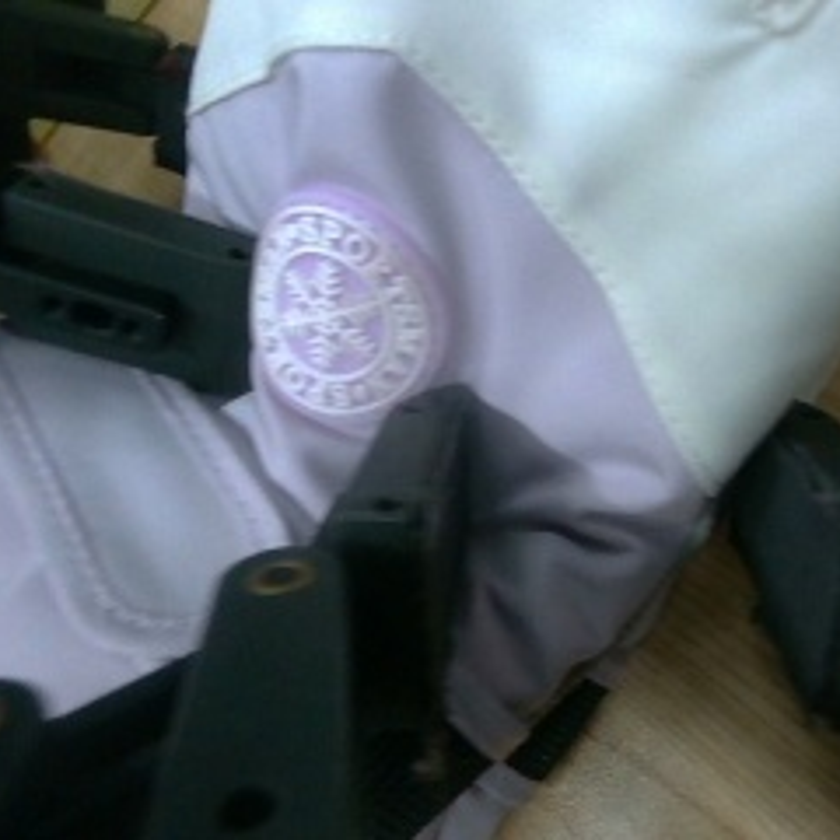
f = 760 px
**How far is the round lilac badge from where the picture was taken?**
About 91 millimetres.

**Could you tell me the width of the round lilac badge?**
About 22 millimetres.

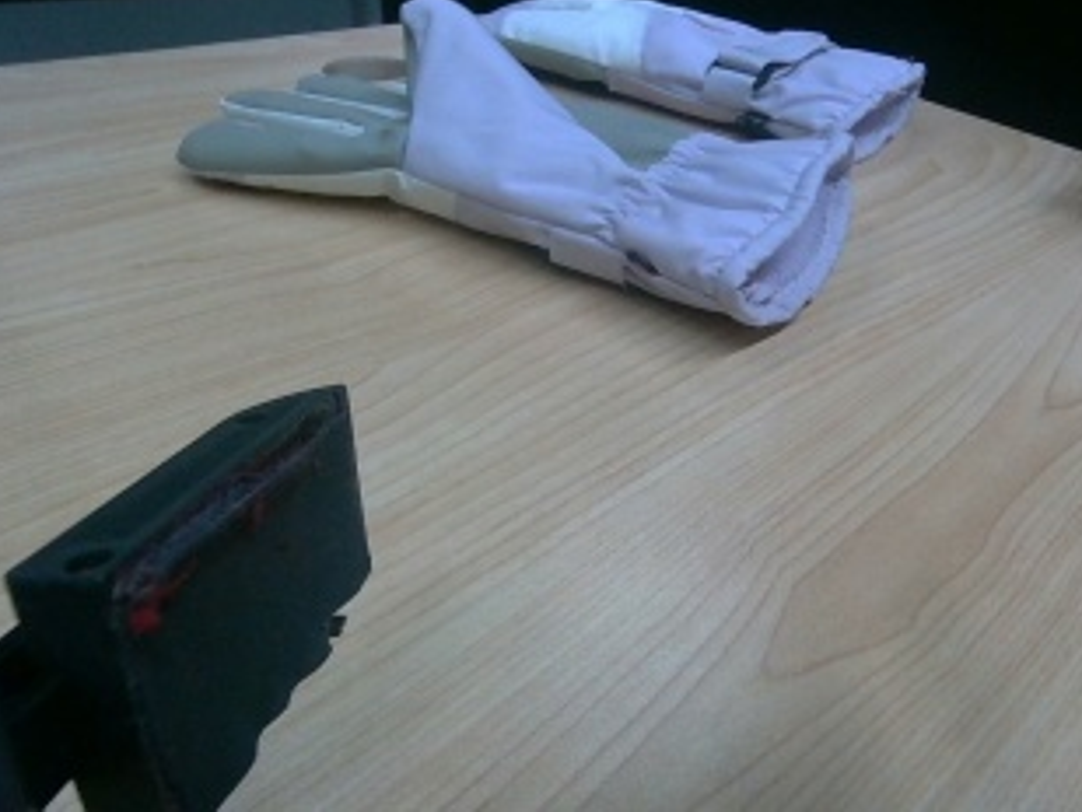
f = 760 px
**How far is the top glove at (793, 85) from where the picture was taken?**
About 351 millimetres.

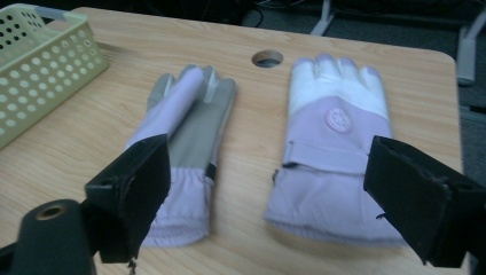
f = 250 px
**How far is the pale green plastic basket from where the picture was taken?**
About 343 millimetres.

